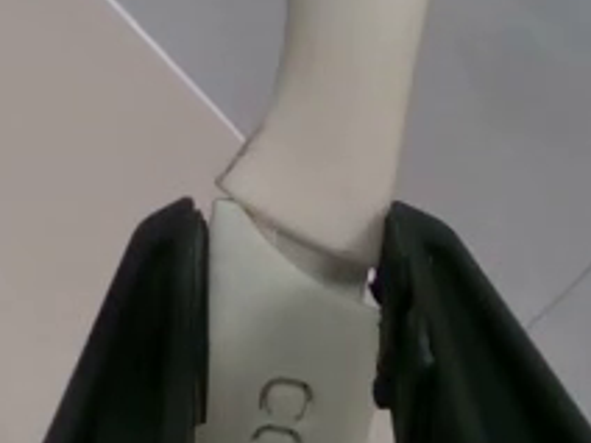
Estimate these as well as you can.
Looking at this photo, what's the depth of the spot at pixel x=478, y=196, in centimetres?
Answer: I'd say 57.1 centimetres.
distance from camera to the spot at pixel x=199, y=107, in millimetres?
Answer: Roughly 697 millimetres.
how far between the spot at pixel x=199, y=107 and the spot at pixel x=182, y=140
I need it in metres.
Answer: Around 0.045 metres.
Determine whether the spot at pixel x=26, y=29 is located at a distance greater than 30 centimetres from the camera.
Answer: yes
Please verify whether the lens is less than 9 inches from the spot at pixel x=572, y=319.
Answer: no
